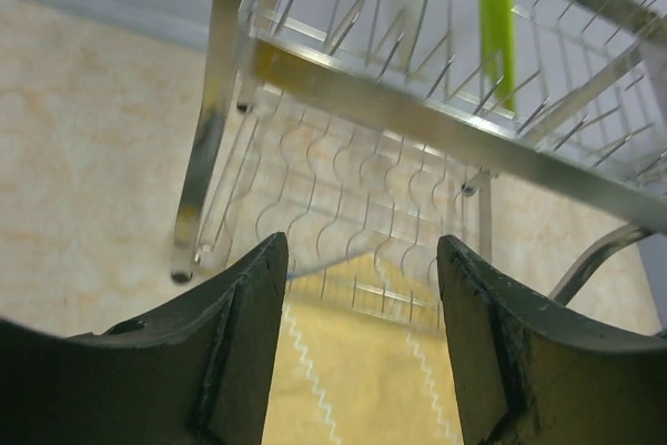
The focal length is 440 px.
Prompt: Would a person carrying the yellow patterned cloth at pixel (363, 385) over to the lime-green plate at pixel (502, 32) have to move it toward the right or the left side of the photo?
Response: Right

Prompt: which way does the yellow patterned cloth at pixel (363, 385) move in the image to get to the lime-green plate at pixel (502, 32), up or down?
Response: Up

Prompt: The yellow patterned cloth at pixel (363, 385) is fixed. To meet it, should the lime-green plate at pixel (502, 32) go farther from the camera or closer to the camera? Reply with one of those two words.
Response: Farther

